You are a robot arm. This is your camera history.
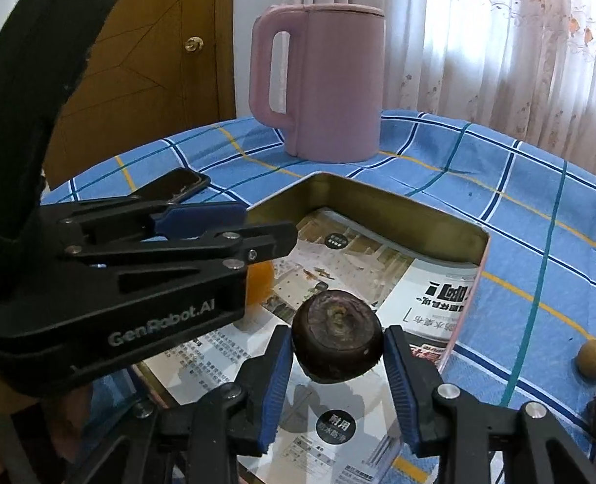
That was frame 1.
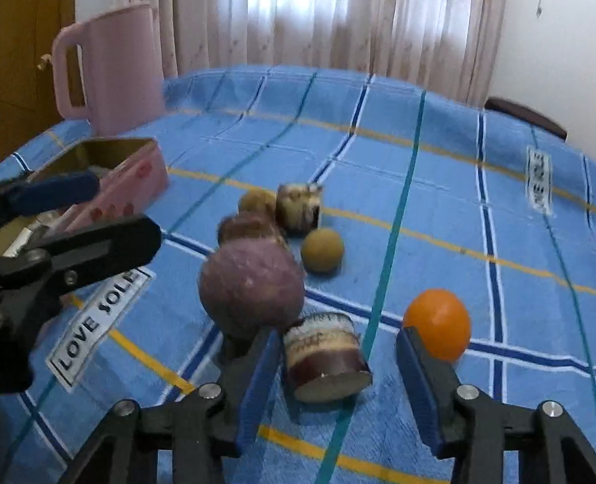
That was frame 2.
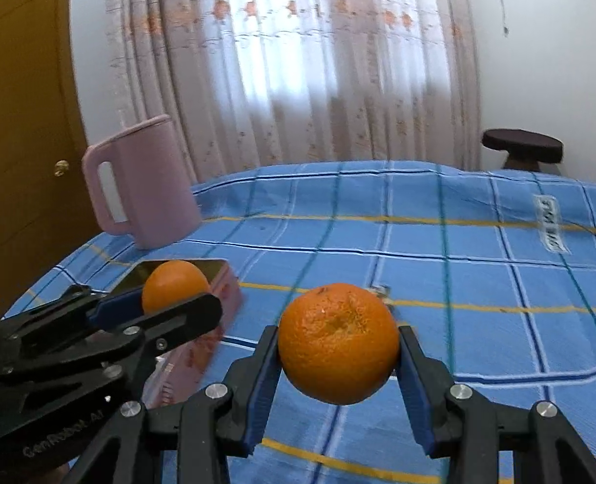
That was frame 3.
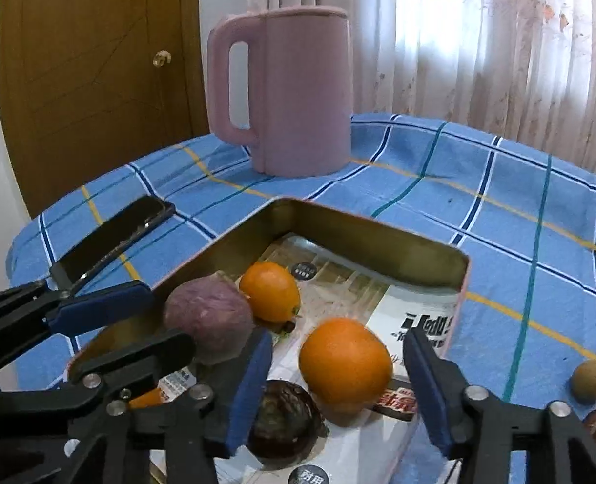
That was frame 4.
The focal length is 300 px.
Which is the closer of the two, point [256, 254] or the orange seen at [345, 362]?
The orange seen at [345, 362]
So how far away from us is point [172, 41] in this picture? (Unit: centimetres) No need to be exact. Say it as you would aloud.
Seventy-seven centimetres
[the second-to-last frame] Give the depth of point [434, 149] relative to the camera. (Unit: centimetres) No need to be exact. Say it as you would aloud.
One hundred eighty-seven centimetres
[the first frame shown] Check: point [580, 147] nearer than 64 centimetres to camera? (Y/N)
N
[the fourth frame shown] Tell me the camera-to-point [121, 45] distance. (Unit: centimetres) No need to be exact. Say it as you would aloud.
Sixty-nine centimetres
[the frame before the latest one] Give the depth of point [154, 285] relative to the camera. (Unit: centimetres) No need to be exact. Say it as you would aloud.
Fourteen centimetres
